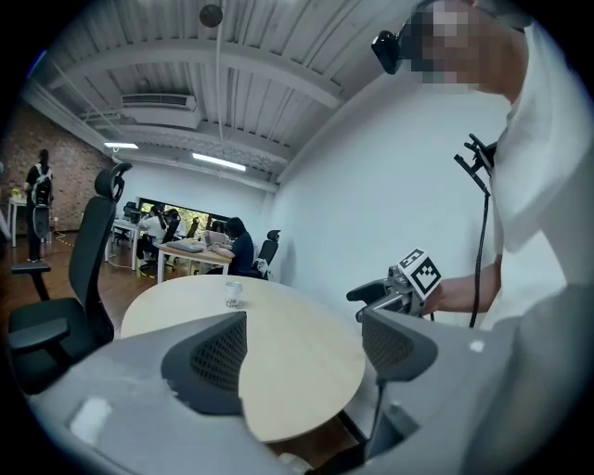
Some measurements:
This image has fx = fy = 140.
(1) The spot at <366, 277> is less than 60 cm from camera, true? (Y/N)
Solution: N.
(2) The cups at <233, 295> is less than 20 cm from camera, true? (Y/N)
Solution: N.
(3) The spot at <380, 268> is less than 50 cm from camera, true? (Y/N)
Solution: N.
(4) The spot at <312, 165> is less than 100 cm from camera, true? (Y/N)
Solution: N.
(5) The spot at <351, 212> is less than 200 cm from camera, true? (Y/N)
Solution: Y.
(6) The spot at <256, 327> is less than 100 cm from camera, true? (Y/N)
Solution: Y.
